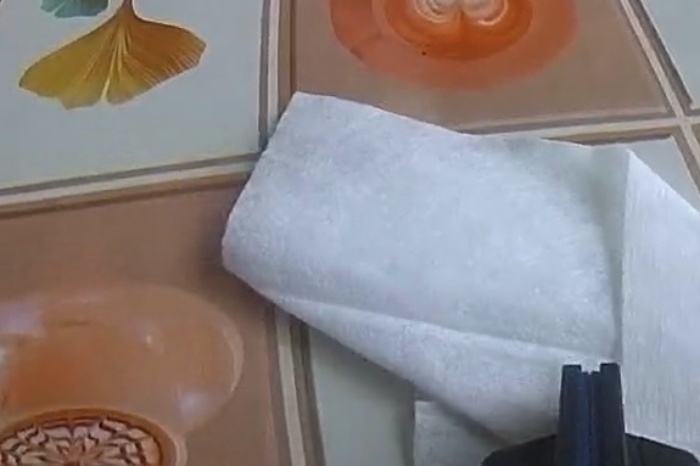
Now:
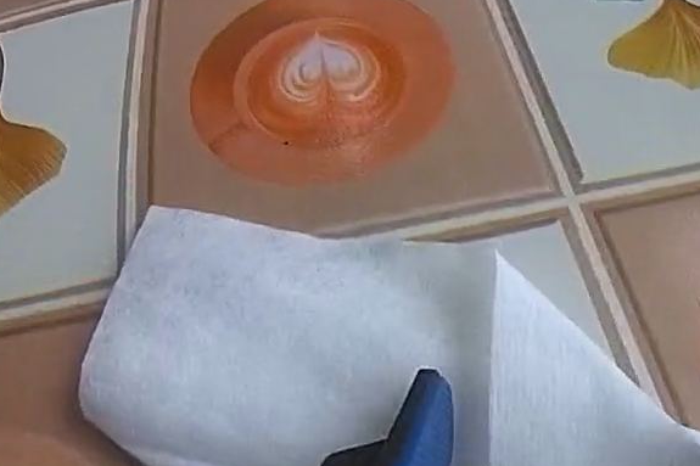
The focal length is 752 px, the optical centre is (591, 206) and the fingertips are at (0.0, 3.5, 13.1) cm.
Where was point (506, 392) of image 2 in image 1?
[637, 265]
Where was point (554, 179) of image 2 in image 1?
[667, 103]
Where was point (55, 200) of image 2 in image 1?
[193, 86]
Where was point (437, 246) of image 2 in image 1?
[570, 145]
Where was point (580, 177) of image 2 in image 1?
[689, 103]
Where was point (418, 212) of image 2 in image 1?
[548, 118]
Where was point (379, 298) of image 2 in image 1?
[520, 181]
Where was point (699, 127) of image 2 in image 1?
out of view
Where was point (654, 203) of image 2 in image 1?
out of view
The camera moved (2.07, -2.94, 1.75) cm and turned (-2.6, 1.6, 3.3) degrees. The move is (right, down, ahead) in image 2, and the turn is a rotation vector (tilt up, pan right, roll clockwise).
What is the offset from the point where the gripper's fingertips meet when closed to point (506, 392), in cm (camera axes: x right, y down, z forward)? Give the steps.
Same point in image 1: (637, 265)
Lens distortion: small
Without the rotation = (637, 265) rotated by (2.6, -1.6, -3.3) degrees = (618, 229)
Parallax in y = 229 - 392 = -163 px
Pixels from centre = 229 - 206 = 23 px
Depth = (focal length × move down - pixels from centre × move ahead) / parallax = (752 × (-2.94) - 23 × 1.75) / (-163) = (-2210.88 - 40.25) / (-163) = -2251.13 / (-163) = 13.8 cm
Right of the camera = (x - centre x) × depth / focal length = (506 - 591) × 13.8 / 752 = -1.6 cm
Down from the camera = (y - centre y) × depth / focal length = (392 - 206) × 13.8 / 752 = 3.4 cm
Offset = (right, down, depth) - fingertips = (-1.6, 3.4, 13.8) - (0.0, 3.5, 13.1) = (-1.6, -0.1, 0.7) cm
Between the fingers? maybe
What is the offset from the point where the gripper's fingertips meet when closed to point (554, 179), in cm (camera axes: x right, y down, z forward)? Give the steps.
Same point in image 1: (667, 103)
Lens distortion: small
Without the rotation = (667, 103) rotated by (2.6, -1.6, -3.3) degrees = (639, 65)
Parallax in y = 65 - 179 = -114 px
Pixels from centre = 65 - 206 = -141 px
Depth = (focal length × move down - pixels from centre × move ahead) / parallax = (752 × (-2.94) - (-141) × 1.75) / (-114) = (-2210.88 - (-246.75)) / (-114) = -1964.13 / (-114) = 17.2 cm
Right of the camera = (x - centre x) × depth / focal length = (554 - 591) × 17.2 / 752 = -0.8 cm
Down from the camera = (y - centre y) × depth / focal length = (179 - 206) × 17.2 / 752 = -0.6 cm
Offset = (right, down, depth) - fingertips = (-0.8, -0.6, 17.2) - (0.0, 3.5, 13.1) = (-0.8, -4.1, 4.1) cm
Between the fingers? no
